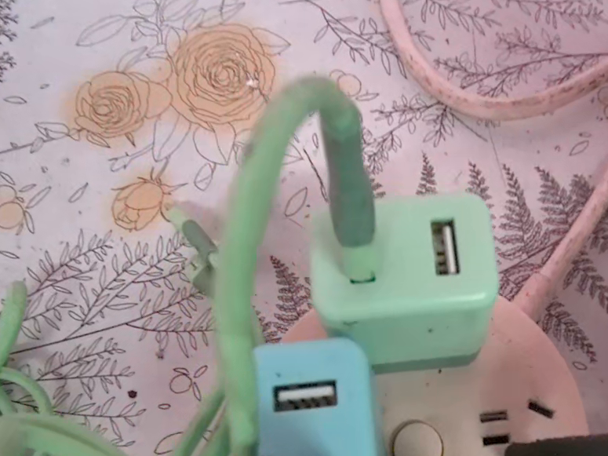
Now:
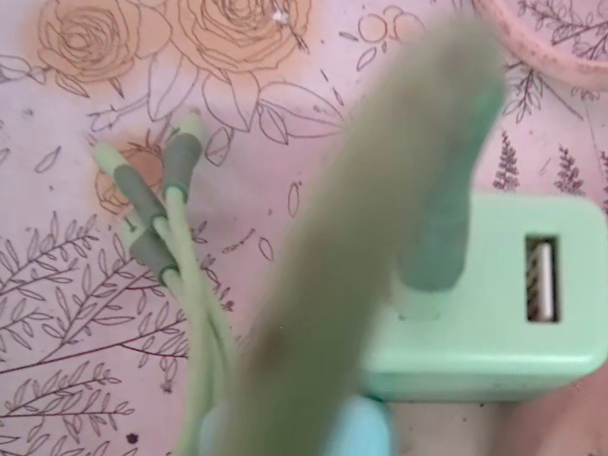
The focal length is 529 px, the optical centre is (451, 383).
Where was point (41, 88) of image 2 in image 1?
[76, 143]
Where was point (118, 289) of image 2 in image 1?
[125, 283]
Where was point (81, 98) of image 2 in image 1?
[104, 148]
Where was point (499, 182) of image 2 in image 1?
[421, 191]
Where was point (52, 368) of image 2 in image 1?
[74, 343]
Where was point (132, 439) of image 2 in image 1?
[132, 394]
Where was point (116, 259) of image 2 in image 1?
[125, 261]
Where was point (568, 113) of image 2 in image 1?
[475, 137]
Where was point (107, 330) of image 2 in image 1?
[116, 313]
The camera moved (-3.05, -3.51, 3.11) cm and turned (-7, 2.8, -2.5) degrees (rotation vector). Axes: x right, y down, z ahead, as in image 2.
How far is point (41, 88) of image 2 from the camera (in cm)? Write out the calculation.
Same point in image 1: (76, 143)
Lens distortion: small, but non-square pixels can throw off triangulation
Estimated depth ≈ 13.9 cm
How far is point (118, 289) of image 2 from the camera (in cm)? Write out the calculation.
Same point in image 1: (125, 283)
Lens distortion: small
Without the rotation = (125, 283) rotated by (7, -2.8, 2.5) degrees = (83, 194)
Parallax in y = 194 − 289 = -95 px
Pixels from centre = 194 − 383 = -189 px
Depth = (focal length × move down − pixels from centre × move ahead) ÷ parallax = (529 × (-3.51) − (-189) × 3.11) ÷ (-95) = (-1856.79 − (-587.79)) ÷ (-95) = -1269 ÷ (-95) = 13.4 cm
